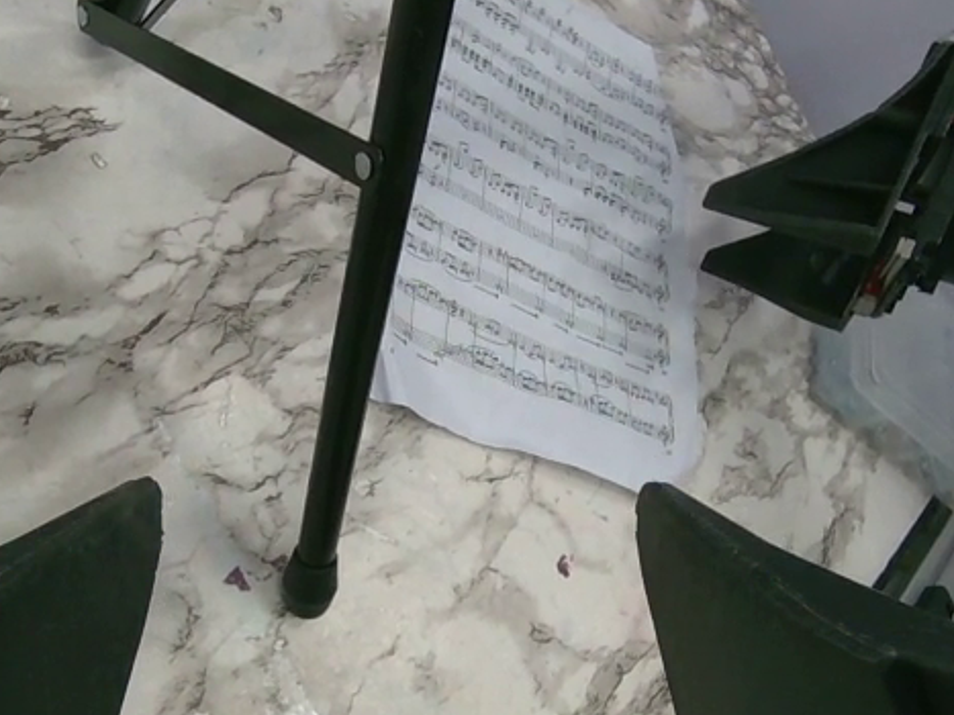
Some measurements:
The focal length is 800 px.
1. Compute the distance along the gripper's forward axis from the finger tips to the leg at pixel column 401, row 133. I need it in millimetres. Roughly is fine. Reply in plain English.
81 mm along the approach axis.
2. Is the page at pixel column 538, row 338 positioned to the left or right of the gripper in this frame? Reply in plain English.
Easy: right.
3. What advance is still needed to bring the fingertips level with the page in millimetres? Roughly is fine. Reply in plain English.
192 mm in the pointing direction.
4. Is the robot's tool lined up with the leg at pixel column 401, row 133, allowing 12 mm of error? Reply YES or NO.
NO
